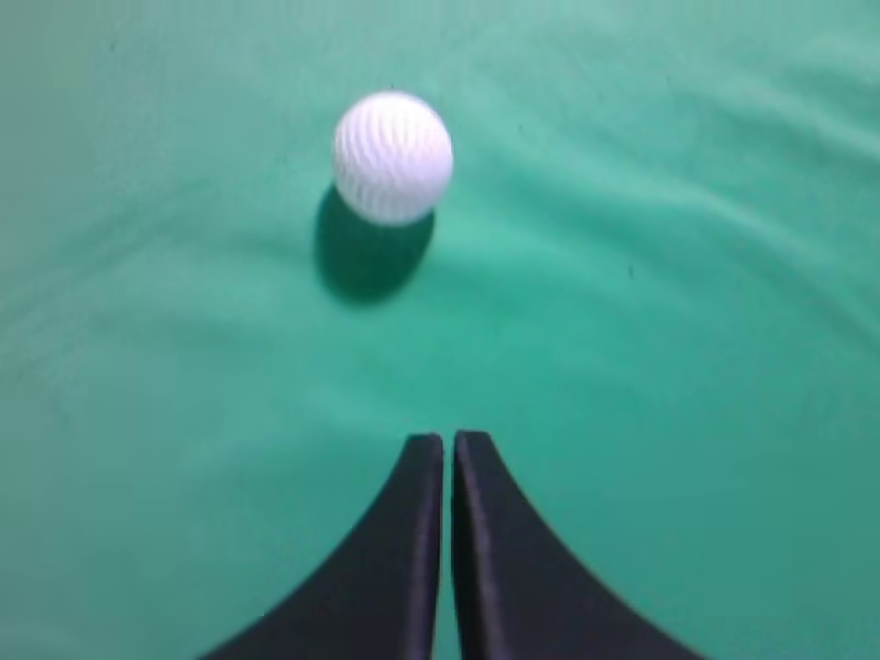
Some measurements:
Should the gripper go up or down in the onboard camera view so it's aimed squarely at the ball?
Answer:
Camera frame says up.
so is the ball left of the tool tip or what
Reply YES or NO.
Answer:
YES.
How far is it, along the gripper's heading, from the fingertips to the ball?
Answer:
0.110 m in the pointing direction.
